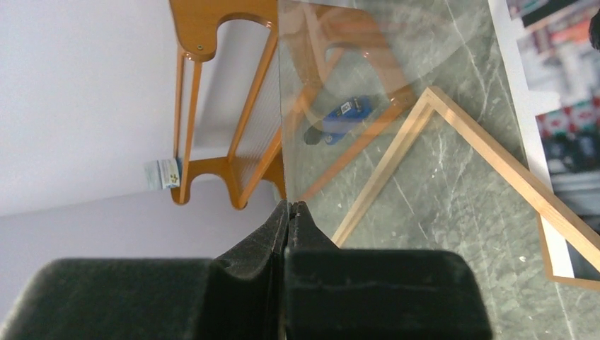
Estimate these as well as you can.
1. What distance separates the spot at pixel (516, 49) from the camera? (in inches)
12.5
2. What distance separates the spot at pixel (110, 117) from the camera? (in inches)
23.4
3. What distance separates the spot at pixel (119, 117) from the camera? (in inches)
23.7
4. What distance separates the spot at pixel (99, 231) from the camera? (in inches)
30.9
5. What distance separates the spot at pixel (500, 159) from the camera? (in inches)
12.9
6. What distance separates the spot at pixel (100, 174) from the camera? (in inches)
29.0
